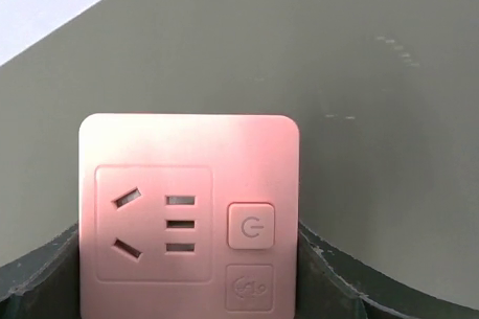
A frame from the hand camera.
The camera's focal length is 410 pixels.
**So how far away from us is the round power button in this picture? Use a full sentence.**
The round power button has a depth from the camera of 11 cm.

